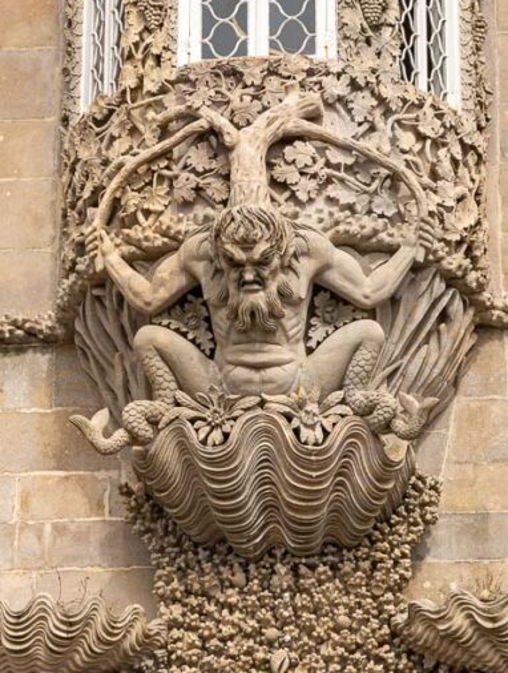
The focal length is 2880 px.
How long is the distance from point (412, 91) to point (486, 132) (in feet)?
2.25

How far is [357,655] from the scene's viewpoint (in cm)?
1388

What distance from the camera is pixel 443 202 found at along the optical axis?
570 inches

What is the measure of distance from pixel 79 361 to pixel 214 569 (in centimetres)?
141

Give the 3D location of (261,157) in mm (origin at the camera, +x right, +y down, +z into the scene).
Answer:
(36, -880, 14166)

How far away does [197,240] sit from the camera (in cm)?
1411

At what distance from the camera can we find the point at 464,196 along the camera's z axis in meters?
14.7

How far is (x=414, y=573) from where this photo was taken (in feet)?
46.6

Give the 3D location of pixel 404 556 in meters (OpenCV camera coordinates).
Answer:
(0.74, 1.07, 14.08)

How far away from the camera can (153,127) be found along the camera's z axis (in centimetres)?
1453

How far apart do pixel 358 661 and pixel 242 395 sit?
1389 millimetres

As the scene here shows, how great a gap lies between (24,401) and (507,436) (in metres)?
2.47

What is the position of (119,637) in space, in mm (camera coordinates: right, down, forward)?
(-637, 1421, 13673)

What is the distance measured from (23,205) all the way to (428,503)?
9.04ft

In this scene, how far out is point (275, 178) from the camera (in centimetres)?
1425

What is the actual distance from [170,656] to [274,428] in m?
1.21

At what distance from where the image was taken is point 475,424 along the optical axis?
14522mm

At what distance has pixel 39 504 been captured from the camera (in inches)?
573
